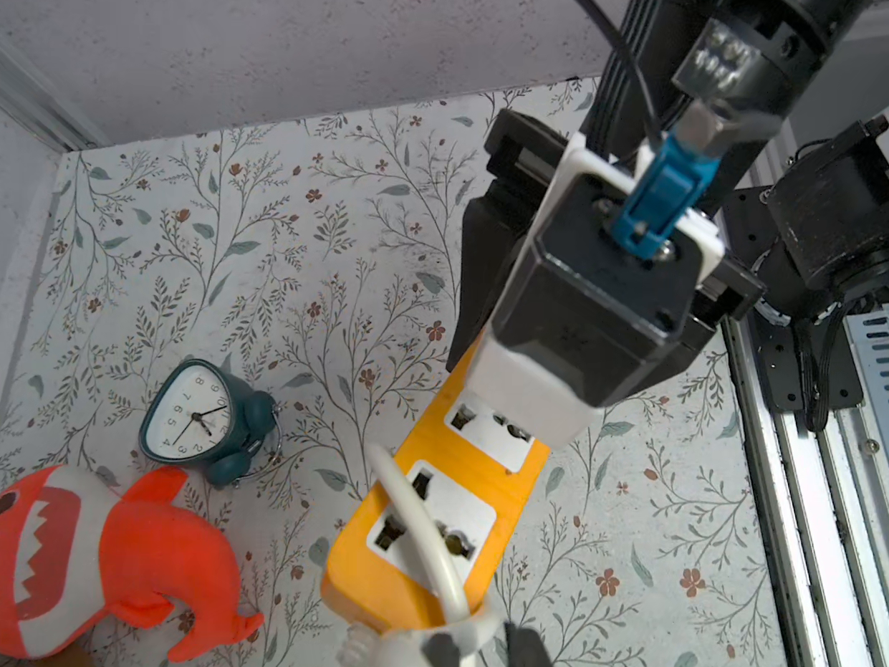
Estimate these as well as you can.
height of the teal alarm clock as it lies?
Its top is 2.1 inches up.
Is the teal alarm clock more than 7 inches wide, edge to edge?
no
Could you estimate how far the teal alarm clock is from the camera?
Looks like 15.9 inches.
